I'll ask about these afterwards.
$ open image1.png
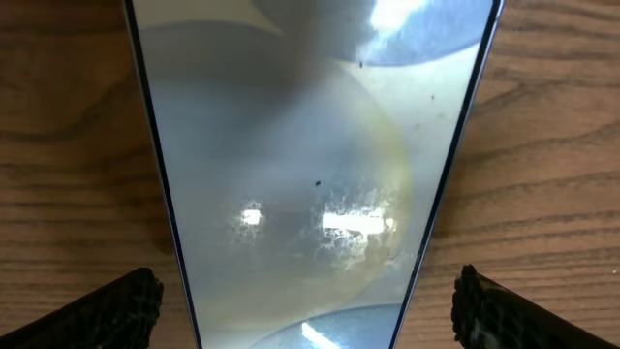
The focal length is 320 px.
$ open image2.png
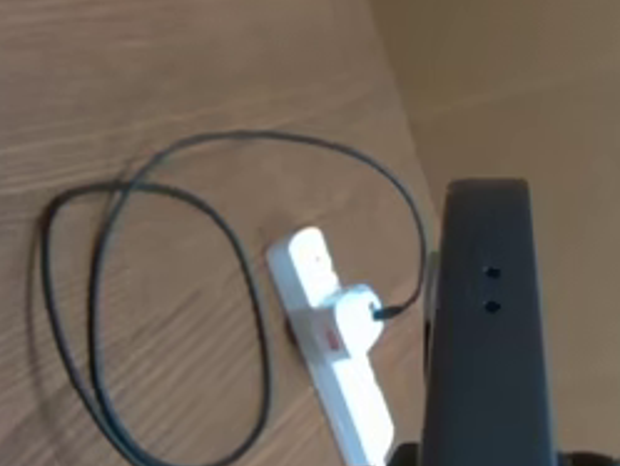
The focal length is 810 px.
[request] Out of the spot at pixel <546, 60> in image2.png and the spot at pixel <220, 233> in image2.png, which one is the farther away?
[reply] the spot at pixel <546, 60> in image2.png
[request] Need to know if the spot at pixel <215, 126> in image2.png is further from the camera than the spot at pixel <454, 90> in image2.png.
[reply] no
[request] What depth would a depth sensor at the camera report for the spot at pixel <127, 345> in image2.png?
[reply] 20.5 inches
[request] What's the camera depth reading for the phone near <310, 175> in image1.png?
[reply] 3.2 inches
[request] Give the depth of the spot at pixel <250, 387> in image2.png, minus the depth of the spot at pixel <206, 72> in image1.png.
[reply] 21.5 inches
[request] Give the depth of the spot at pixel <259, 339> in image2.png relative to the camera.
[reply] 25.0 inches
